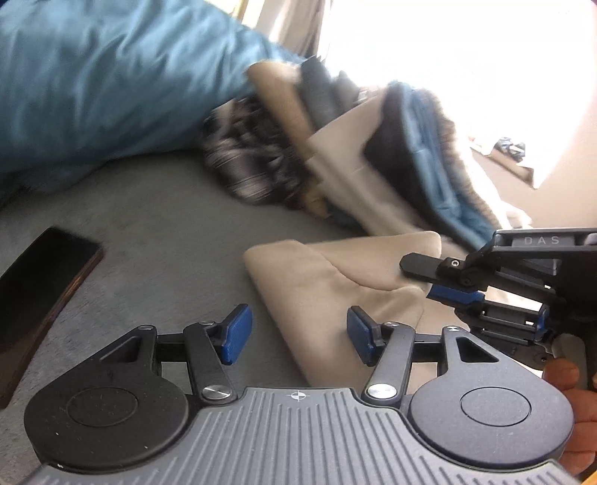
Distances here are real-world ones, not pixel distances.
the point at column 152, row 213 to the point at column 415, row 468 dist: 28cm
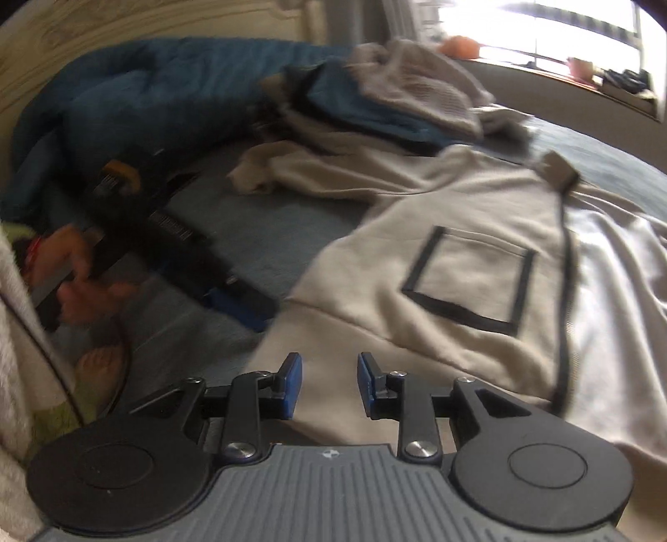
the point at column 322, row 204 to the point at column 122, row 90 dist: 65cm
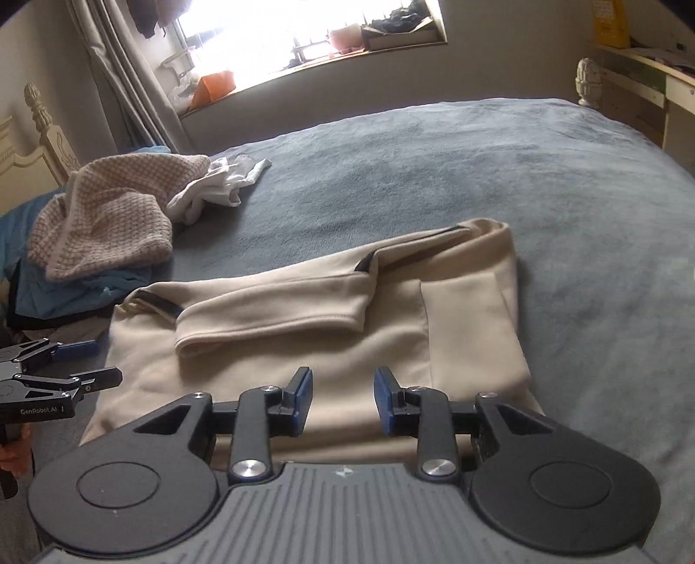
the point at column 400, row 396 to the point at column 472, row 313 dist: 16cm
